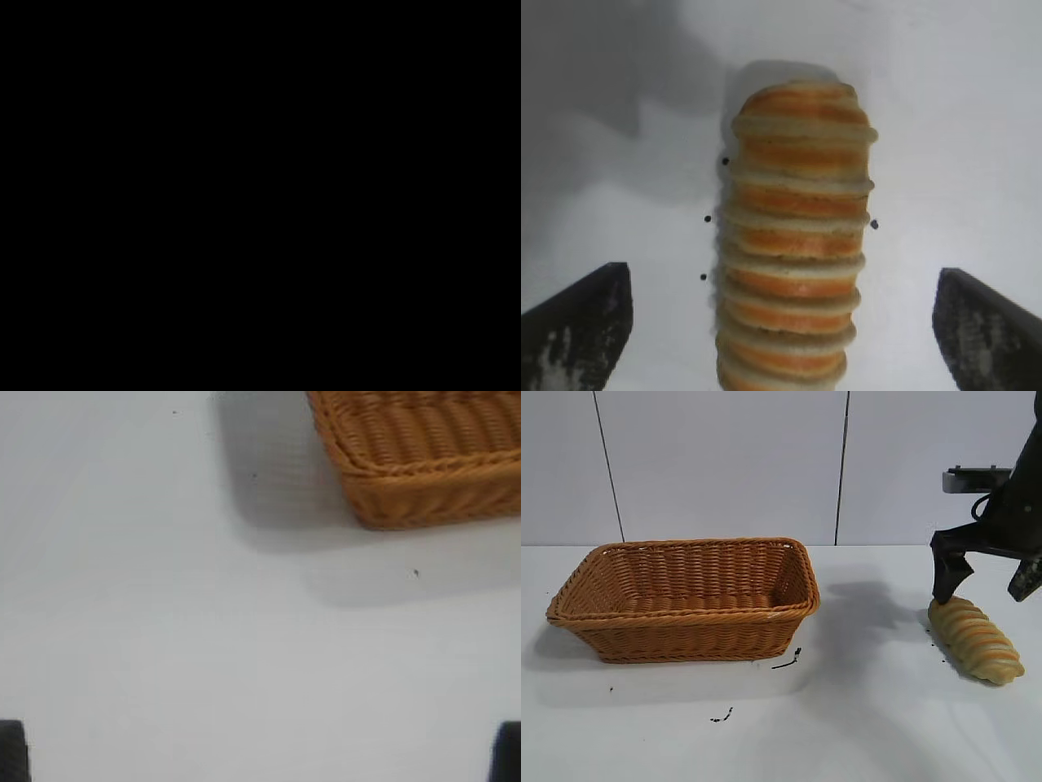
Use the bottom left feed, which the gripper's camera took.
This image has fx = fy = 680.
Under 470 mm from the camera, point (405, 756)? yep
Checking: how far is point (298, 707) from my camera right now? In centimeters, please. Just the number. 36.9
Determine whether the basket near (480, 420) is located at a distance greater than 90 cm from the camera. nope
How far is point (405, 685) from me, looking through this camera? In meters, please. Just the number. 0.376
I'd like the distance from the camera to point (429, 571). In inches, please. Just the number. 16.8
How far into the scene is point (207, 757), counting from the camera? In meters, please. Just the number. 0.353
